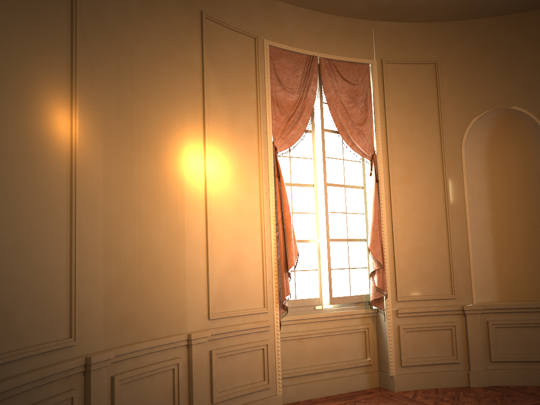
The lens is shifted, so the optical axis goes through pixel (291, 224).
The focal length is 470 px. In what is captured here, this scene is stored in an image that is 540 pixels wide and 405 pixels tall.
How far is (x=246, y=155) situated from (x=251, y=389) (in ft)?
7.23

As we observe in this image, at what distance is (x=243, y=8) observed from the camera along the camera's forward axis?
4732 mm

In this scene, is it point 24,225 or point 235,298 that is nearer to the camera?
point 24,225

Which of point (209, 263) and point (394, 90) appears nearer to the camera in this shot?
point (209, 263)

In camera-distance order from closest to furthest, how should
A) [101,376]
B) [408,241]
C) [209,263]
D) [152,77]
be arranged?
1. [101,376]
2. [152,77]
3. [209,263]
4. [408,241]

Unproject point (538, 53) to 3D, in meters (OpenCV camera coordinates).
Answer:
(2.85, -1.97, 5.39)

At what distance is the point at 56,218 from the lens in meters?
2.79

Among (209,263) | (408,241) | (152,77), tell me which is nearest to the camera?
(152,77)

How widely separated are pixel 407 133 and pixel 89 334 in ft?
13.2

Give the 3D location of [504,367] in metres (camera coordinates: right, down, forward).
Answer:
(2.37, 1.60, 5.20)

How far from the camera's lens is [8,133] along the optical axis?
2.46 m

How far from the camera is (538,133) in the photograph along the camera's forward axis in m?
5.43

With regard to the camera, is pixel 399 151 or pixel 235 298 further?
pixel 399 151

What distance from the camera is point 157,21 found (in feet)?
12.7

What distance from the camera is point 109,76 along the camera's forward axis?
3356mm

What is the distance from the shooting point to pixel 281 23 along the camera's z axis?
16.5 feet

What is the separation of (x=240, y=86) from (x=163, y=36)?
921 millimetres

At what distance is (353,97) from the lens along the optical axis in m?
5.30

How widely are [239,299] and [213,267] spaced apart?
416 millimetres

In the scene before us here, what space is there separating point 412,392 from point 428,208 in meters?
2.05

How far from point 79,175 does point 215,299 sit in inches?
64.8

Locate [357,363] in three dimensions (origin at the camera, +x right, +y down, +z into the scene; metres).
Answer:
(0.74, 1.56, 5.24)

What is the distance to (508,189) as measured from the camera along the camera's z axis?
5.77 metres
